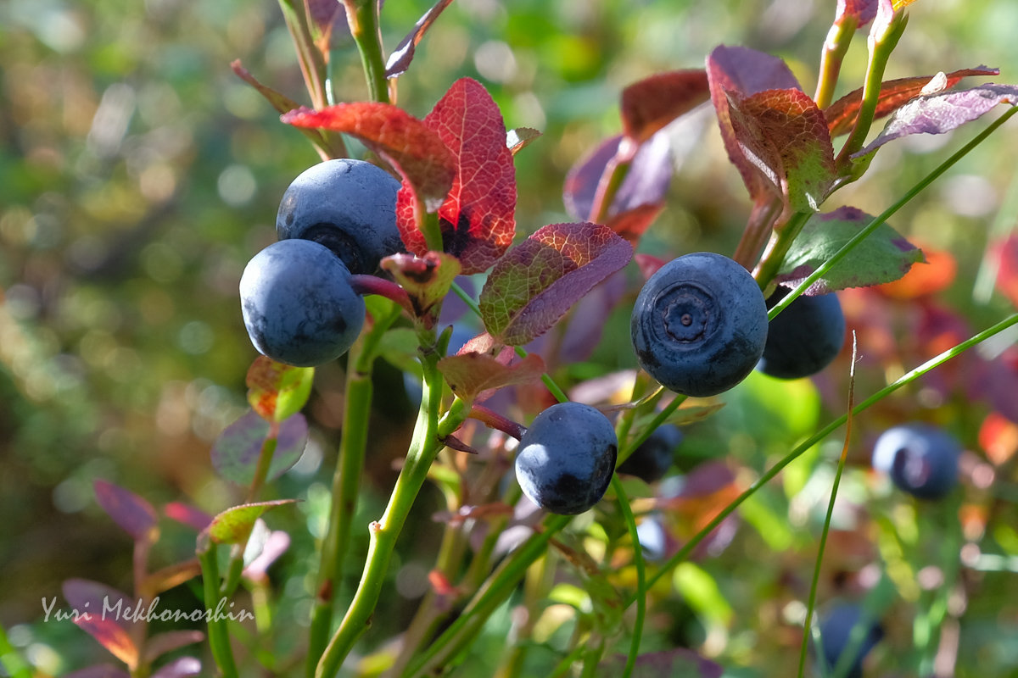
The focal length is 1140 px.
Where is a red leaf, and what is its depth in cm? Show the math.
Pixel: (472, 180)
Edges: (465, 274), (473, 80)
Size in pixels = sqrt((473 - 465)^2 + (274 - 80)^2) = 194 px
Physical size: about 1.2 cm
Distance from the camera = focal length * physical size / size in pixels = 1140 * 1.2 / 194 = 7.1 cm
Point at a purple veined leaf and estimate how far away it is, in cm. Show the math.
Pixel: (741, 86)
Edges: (739, 47), (753, 202)
Size in pixels = sqrt((753 - 739)^2 + (202 - 47)^2) = 156 px
Physical size: about 1.2 cm
Distance from the camera = focal length * physical size / size in pixels = 1140 * 1.2 / 156 = 8.8 cm
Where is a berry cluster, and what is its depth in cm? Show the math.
Pixel: (320, 261)
Edges: (275, 358), (365, 162)
Size in pixels = sqrt((365 - 275)^2 + (358 - 162)^2) = 216 px
Physical size: about 1.2 cm
Distance from the camera = focal length * physical size / size in pixels = 1140 * 1.2 / 216 = 6.3 cm
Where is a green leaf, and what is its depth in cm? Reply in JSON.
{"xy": [855, 265], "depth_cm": 7.8}
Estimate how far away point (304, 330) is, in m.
0.06
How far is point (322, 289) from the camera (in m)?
0.06
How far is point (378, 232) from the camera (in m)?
0.07
